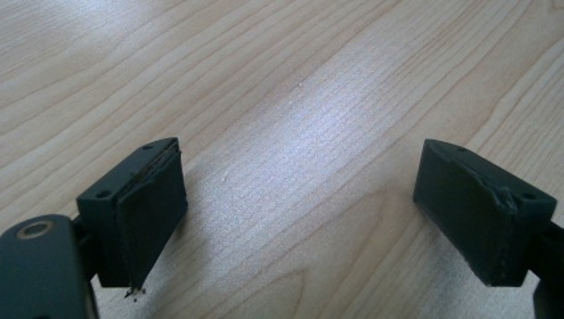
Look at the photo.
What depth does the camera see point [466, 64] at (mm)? Around 130 millimeters.
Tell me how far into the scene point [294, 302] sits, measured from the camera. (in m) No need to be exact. Around 0.09 meters.
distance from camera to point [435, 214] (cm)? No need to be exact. Around 8 centimeters.
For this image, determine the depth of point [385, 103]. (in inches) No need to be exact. Around 5 inches.
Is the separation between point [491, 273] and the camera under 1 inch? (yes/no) No.
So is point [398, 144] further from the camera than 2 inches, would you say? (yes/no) Yes.
